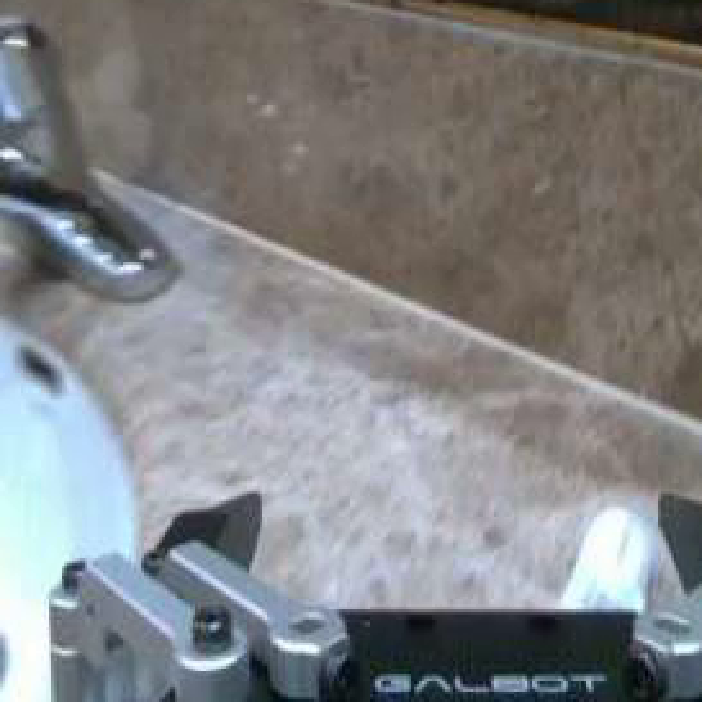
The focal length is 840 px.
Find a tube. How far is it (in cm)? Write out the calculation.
Pixel: (613, 556)
Endpoints: (580, 550), (658, 576)
Apparent size = sqrt((658 - 580)^2 + (576 - 550)^2) = 82 px
Physical size ≈ 3.1 cm
Distance = focal length * physical size / apparent size = 840 * 3.1 / 82 = 31.8 cm
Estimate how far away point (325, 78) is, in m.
0.451
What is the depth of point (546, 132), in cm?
38.0
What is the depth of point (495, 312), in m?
0.428
